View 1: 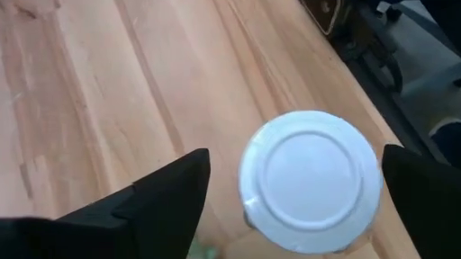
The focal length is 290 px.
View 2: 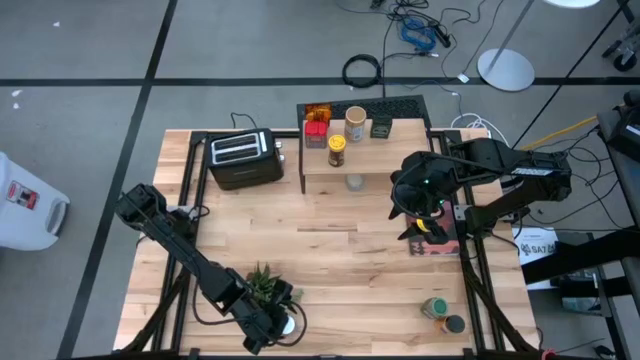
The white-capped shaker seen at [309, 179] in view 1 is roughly 44mm across.
